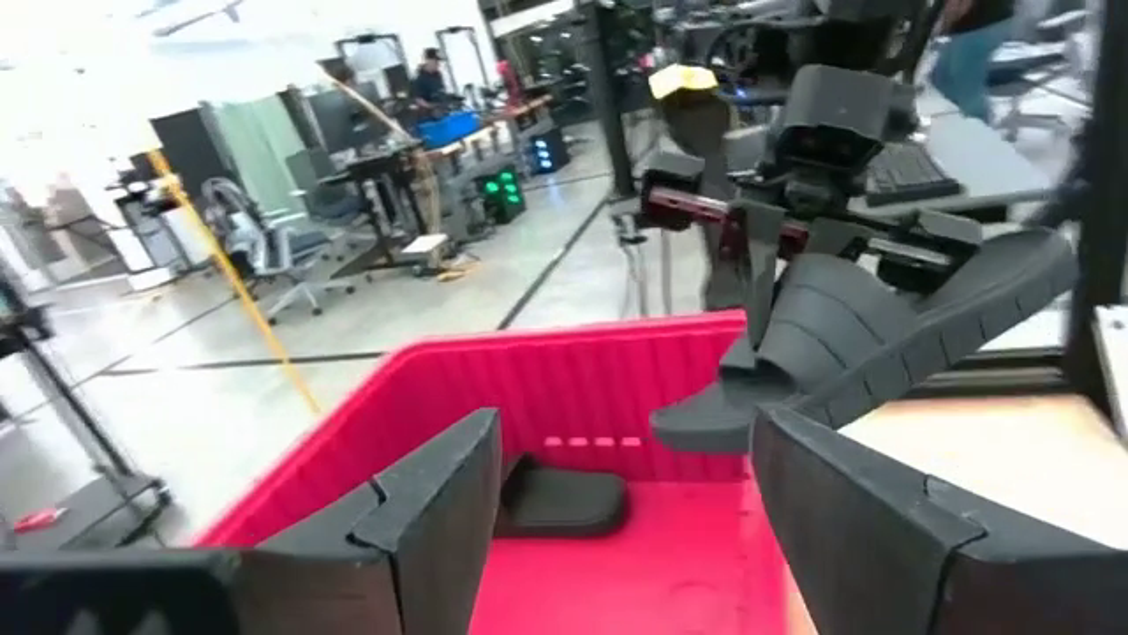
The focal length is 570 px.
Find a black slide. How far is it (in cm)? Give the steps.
Location: (859, 341)
Edge pixels: (819, 254), (893, 398)
Size in the image = sqrt((893 - 819)^2 + (398 - 254)^2) = 162 px
True size: about 8.2 cm
Distance from the camera = focal length * true size / size in the image = 570 * 8.2 / 162 = 28.9 cm
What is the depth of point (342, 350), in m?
3.544
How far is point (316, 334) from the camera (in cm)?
391.6
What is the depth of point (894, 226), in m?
0.309
